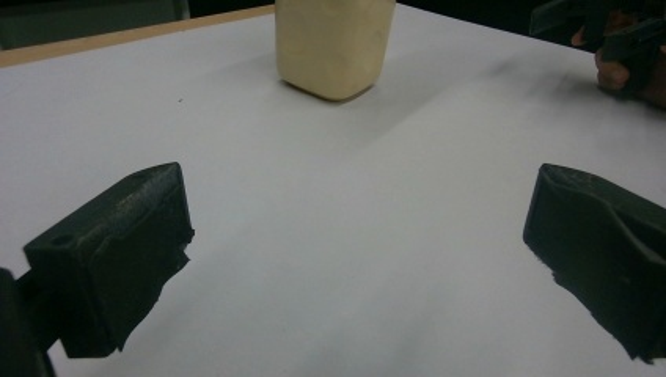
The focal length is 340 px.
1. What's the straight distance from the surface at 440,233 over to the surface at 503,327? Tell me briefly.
Approximately 5.7 centimetres.
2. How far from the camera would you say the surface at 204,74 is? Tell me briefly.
32.2 centimetres or so.
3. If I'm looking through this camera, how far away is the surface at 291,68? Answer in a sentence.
That's 29.9 centimetres.
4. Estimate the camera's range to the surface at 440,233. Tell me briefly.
Maybe 19.2 centimetres.
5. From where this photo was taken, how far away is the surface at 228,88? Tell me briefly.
Approximately 30.4 centimetres.
